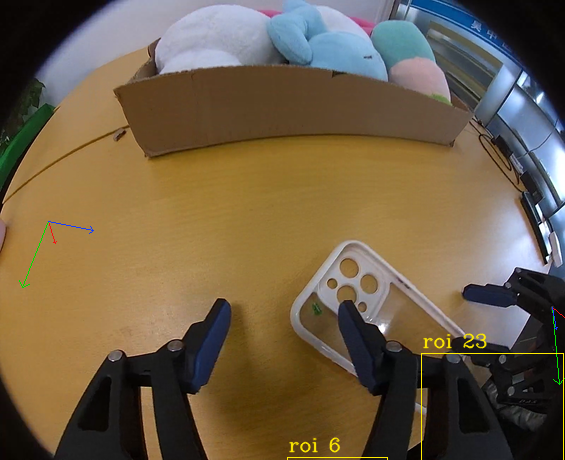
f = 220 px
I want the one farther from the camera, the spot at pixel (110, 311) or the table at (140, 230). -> From the camera's viewpoint, the farther of the spot at pixel (110, 311) and the table at (140, 230) is the table at (140, 230).
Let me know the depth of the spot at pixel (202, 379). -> By my estimate, the spot at pixel (202, 379) is 6.5 cm from the camera.
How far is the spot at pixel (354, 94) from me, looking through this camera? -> The camera is separated from the spot at pixel (354, 94) by 16.3 cm.
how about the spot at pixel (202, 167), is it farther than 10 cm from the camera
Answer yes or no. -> Yes
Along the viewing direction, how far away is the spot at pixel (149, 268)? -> The spot at pixel (149, 268) sits 14.3 cm from the camera.
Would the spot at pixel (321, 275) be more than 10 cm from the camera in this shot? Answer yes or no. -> Yes
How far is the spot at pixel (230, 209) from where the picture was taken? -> The picture puts the spot at pixel (230, 209) at a depth of 17.1 cm.
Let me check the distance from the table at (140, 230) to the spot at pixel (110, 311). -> The distance separating the table at (140, 230) and the spot at pixel (110, 311) is roughly 7.3 cm.
